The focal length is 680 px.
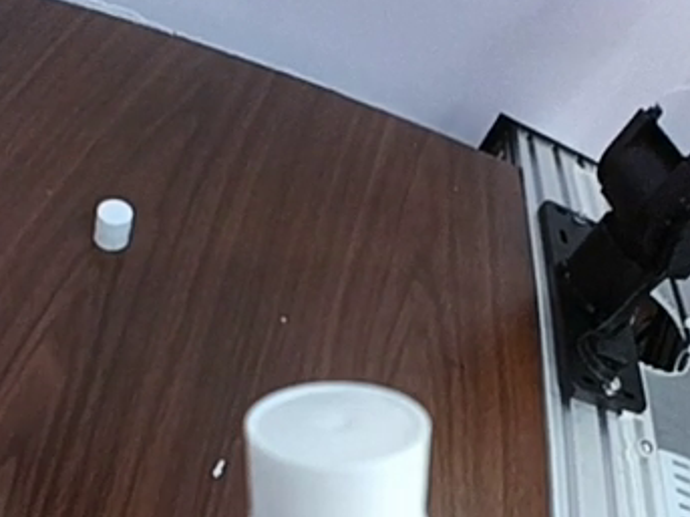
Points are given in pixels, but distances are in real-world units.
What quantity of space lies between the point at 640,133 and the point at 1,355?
0.387 meters

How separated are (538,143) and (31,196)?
468 mm

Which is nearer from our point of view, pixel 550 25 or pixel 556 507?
pixel 556 507

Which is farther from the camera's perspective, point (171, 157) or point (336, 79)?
point (336, 79)

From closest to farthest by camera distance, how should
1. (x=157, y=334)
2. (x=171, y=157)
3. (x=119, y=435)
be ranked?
1. (x=119, y=435)
2. (x=157, y=334)
3. (x=171, y=157)

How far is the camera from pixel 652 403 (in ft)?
1.431

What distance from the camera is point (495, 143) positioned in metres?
0.646

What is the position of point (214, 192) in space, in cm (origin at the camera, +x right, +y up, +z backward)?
(-8.3, 4.3, -42.7)

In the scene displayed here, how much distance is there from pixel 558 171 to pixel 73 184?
0.434m

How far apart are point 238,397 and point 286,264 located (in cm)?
10.2

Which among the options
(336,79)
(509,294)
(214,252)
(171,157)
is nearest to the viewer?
(214,252)

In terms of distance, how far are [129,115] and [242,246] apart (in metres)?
0.139

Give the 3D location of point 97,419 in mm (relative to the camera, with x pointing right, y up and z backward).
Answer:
(-114, -73, -292)

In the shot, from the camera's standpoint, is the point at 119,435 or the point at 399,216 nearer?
the point at 119,435

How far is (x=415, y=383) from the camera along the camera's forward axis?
1.234ft

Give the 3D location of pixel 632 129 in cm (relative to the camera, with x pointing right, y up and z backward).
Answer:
(18.4, 8.5, -40.4)

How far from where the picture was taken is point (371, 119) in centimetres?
55.7

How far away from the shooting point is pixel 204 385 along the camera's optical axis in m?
0.326

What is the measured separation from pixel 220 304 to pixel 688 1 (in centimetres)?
49.3

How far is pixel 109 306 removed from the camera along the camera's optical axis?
0.336 metres

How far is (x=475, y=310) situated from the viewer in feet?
1.437

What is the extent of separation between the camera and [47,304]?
0.323 m

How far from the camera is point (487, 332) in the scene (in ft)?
1.400
